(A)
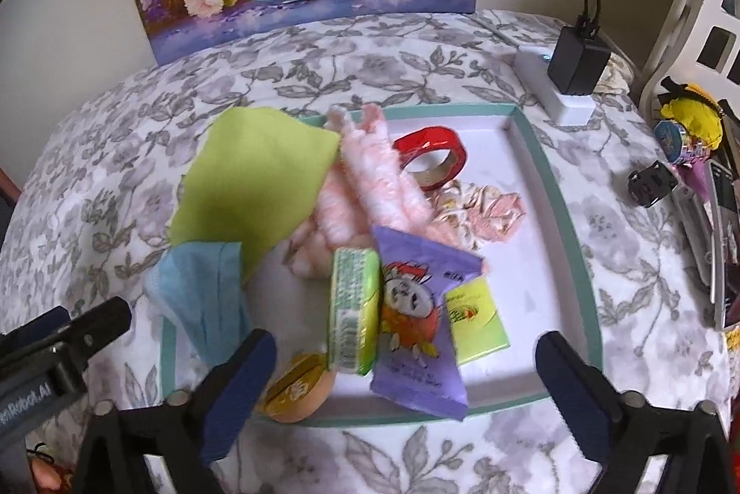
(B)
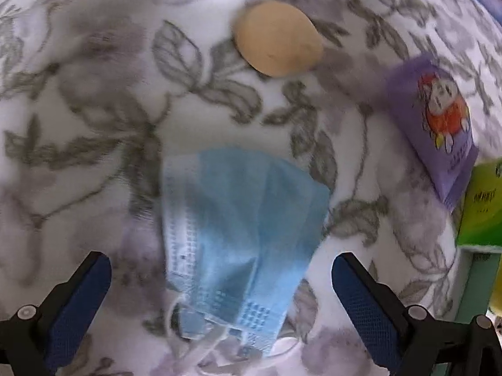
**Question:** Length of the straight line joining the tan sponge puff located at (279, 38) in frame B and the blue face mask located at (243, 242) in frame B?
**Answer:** 0.110 metres

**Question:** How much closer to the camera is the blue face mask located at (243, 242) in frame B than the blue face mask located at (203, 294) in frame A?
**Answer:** 0.044 metres

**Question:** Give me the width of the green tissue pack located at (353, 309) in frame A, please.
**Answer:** 0.025 metres

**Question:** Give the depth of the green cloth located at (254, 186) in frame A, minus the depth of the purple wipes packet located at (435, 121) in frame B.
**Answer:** 0.048 metres

